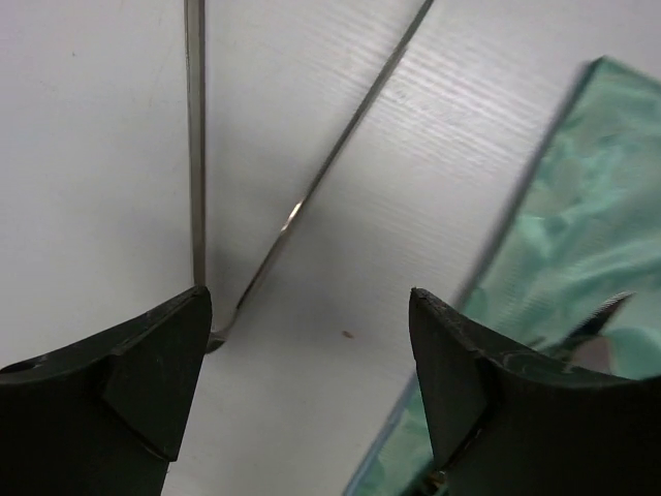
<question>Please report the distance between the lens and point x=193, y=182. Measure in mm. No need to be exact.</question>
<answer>Approximately 224 mm.</answer>
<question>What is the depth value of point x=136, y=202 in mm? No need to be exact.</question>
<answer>Approximately 230 mm.</answer>
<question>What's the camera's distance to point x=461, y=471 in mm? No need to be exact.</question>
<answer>Approximately 92 mm.</answer>
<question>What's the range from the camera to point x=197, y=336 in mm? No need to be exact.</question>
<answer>Approximately 136 mm.</answer>
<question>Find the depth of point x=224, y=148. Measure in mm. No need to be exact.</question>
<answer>Approximately 218 mm.</answer>
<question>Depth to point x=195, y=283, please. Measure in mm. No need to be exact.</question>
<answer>Approximately 241 mm.</answer>
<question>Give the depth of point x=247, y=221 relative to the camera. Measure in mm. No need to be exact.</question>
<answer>Approximately 228 mm.</answer>
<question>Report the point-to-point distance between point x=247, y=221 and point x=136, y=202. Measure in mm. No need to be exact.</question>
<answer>Approximately 65 mm.</answer>
